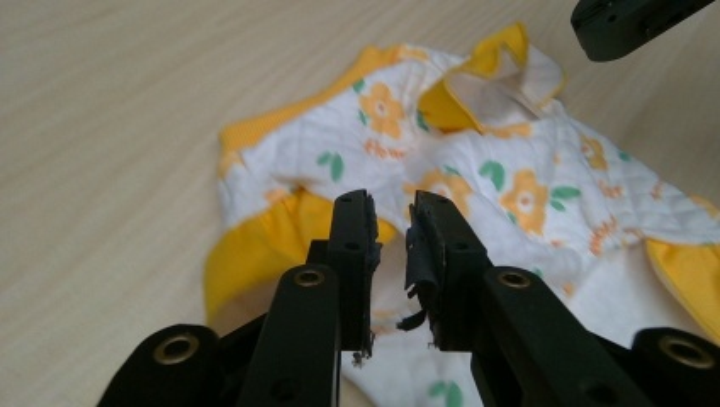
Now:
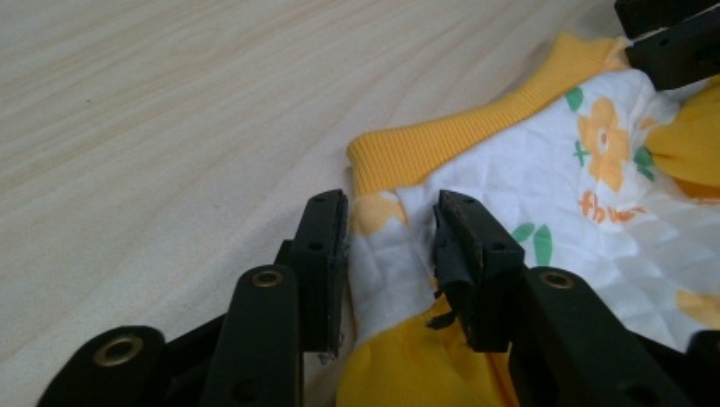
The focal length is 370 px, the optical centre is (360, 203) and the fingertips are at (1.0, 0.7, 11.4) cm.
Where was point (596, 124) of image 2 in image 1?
[374, 99]
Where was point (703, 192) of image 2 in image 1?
[450, 130]
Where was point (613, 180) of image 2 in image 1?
[393, 132]
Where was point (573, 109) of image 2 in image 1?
[356, 92]
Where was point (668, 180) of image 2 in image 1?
[436, 129]
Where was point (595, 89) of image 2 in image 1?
[372, 78]
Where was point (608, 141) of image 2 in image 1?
[385, 108]
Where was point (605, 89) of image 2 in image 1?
[380, 77]
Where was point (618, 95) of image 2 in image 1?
[391, 79]
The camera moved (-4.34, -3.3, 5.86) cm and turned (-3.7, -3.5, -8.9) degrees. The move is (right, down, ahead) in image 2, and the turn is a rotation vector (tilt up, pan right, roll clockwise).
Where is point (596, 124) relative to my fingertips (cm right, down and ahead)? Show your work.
Match in image 1: (374, 99)
Lens distortion: small
With the camera's turn undone = (374, 99) rotated by (3.7, 3.5, 8.9) degrees = (415, 77)
Disparity in x = 415 - 596 = -181 px
Pixels from centre = 415 - 360 = 55 px
Depth = (focal length · move right - pixels from centre · move ahead) / disparity = (370 · (-4.34) - 55 · 5.86) / (-181) = (-1605.8 - 322.3) / (-181) = -1928.1 / (-181) = 10.7 cm
Right of the camera = (x - centre x) · depth / focal length = (596 - 360) · 10.7 / 370 = 6.8 cm
Down from the camera = (y - centre y) · depth / focal length = (124 - 203) · 10.7 / 370 = -2.3 cm
Offset = (right, down, depth) - fingertips = (6.8, -2.3, 10.7) - (1.0, 0.7, 11.4) = (5.8, -3.0, -0.7) cm
Would the fingertips close on that exact spot? no
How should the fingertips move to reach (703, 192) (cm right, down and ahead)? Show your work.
Match in image 1: (450, 130)
Lens distortion: small
With the camera's turn undone = (450, 130) rotated by (3.7, 3.5, 8.9) degrees = (488, 121)
Disparity in x = 488 - 703 = -215 px
Pixels from centre = 488 - 360 = 128 px
Depth = (focal length · move right - pixels from centre · move ahead) / disparity = (370 · (-4.34) - 128 · 5.86) / (-215) = (-1605.8 - 750.08) / (-215) = -2355.88 / (-215) = 11.0 cm
Right of the camera = (x - centre x) · depth / focal length = (703 - 360) · 11.0 / 370 = 10.2 cm
Down from the camera = (y - centre y) · depth / focal length = (192 - 203) · 11.0 / 370 = -0.3 cm
Offset = (right, down, depth) - fingertips = (10.2, -0.3, 11.0) - (1.0, 0.7, 11.4) = (9.2, -1.0, -0.4) cm
Would the fingertips close on that exact spot? no
